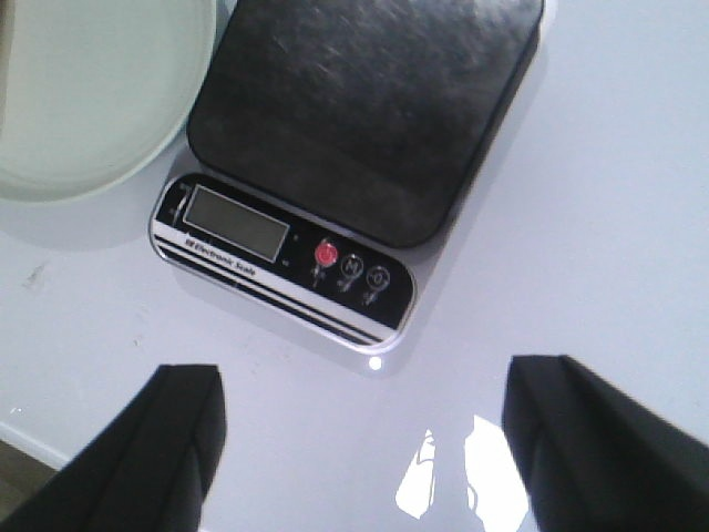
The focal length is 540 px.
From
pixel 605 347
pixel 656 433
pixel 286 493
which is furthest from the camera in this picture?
pixel 286 493

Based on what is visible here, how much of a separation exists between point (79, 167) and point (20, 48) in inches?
3.17

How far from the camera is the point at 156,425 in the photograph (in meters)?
0.10

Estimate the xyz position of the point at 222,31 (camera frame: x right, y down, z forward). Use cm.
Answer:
(-7.0, -12.0, 29.8)

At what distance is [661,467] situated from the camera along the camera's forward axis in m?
0.08

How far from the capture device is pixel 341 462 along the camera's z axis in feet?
0.98

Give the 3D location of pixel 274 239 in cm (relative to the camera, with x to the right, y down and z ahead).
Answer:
(-3.9, -0.7, 27.9)

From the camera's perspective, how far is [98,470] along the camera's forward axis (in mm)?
86

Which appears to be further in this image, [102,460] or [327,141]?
[327,141]

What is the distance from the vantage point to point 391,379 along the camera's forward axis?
0.29 m

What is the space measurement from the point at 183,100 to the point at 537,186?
0.19 metres

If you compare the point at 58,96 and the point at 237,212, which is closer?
the point at 237,212

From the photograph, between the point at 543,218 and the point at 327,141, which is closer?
the point at 327,141

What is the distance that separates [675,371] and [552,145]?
0.13 m

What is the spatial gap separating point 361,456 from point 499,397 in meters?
0.08

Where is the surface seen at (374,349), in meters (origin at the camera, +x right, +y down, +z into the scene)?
(0.012, 0.048, 0.272)

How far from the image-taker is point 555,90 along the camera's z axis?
0.28 metres

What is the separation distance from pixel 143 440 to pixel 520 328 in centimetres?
22.6

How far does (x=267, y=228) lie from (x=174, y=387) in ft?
0.56

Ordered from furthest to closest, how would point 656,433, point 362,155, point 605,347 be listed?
1. point 605,347
2. point 362,155
3. point 656,433

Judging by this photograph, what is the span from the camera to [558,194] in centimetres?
28.4

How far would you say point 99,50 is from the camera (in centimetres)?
31.2

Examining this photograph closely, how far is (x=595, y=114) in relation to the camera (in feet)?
0.92
